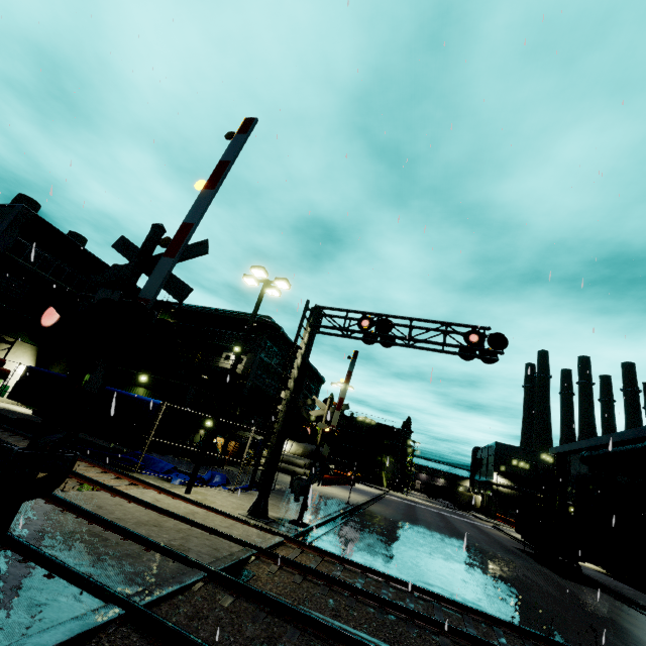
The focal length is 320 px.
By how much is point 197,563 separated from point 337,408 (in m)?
8.53

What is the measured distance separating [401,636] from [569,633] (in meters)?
7.54

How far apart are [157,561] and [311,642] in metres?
3.28

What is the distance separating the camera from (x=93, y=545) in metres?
6.28

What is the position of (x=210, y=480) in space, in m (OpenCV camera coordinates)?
(-5.91, 8.30, 16.97)

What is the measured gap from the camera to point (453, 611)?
28.5 ft

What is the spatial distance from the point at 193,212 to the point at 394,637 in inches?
347

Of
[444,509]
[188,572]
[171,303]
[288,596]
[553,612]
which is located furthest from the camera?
[444,509]

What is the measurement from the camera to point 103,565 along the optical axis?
222 inches

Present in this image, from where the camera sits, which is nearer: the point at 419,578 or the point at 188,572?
the point at 188,572

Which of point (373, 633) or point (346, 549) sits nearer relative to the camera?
point (373, 633)

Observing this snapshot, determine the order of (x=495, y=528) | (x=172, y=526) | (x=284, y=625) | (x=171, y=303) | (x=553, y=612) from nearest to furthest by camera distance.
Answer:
(x=284, y=625) < (x=172, y=526) < (x=553, y=612) < (x=171, y=303) < (x=495, y=528)

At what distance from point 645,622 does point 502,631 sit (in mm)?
12546

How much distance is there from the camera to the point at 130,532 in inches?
278

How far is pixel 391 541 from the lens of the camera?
16062 mm

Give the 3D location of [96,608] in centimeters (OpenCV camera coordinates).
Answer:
(-312, 393, 445)

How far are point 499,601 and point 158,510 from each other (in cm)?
1180

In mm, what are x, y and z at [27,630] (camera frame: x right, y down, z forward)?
(-3442, 3583, 3766)

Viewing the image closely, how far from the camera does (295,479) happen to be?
13.2 metres

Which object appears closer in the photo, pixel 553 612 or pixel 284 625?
pixel 284 625

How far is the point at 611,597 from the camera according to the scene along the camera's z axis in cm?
1792

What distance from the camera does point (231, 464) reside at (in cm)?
2856

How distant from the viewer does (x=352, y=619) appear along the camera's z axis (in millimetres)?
6785
